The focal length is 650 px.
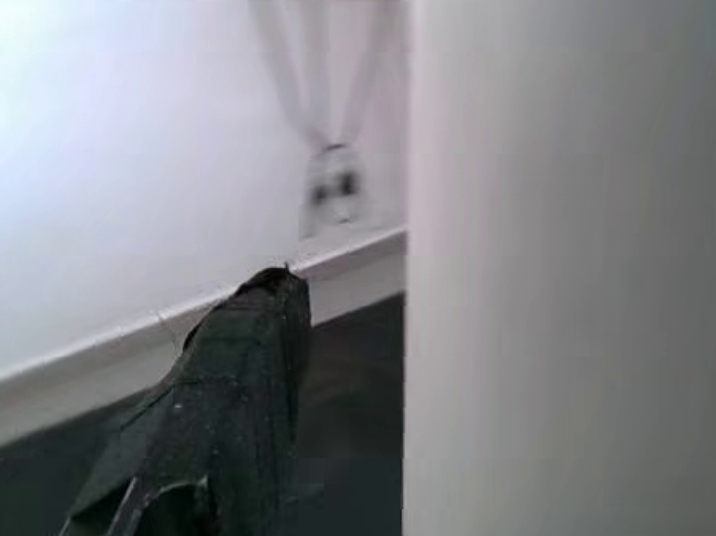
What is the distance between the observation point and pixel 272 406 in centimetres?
8.2

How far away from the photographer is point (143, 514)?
0.203ft

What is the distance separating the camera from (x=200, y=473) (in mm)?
65

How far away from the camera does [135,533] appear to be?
6.1 cm

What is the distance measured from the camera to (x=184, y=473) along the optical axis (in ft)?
0.213

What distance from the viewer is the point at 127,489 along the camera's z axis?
2.53 inches

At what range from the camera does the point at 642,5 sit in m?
0.036

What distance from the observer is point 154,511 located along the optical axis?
6.3 centimetres
